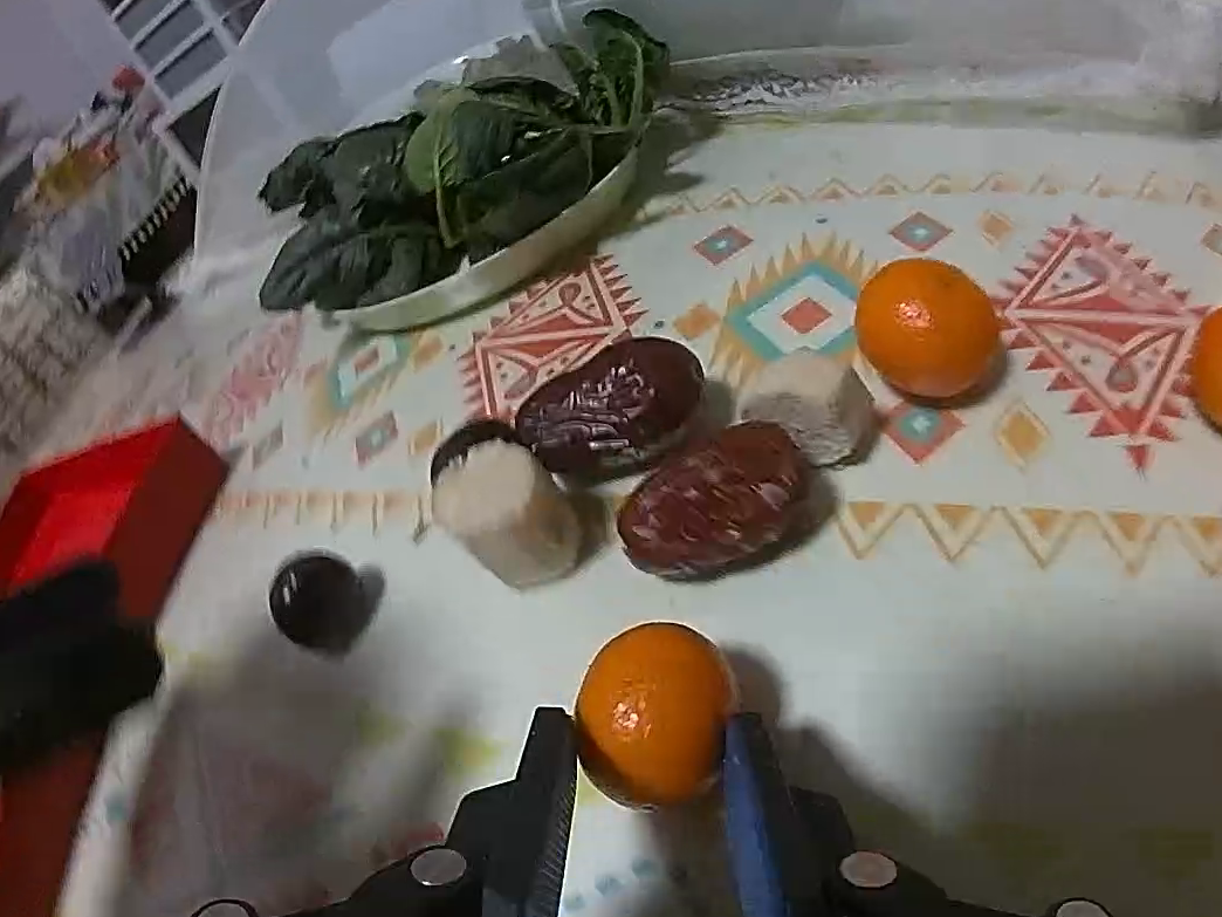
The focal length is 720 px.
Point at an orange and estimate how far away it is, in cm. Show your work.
Location: (653, 705)
Endpoints: (631, 803), (674, 623)
Size in the image = √((674 − 631)² + (803 − 623)²) = 185 px
Real size ≈ 3.2 cm
Distance = focal length × real size ÷ size in the image = 720 × 3.2 ÷ 185 = 12.5 cm
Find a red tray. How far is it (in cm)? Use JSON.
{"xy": [134, 499], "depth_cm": 23.5}
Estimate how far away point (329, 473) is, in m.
0.248
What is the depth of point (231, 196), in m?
0.442
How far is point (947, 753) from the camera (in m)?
0.126
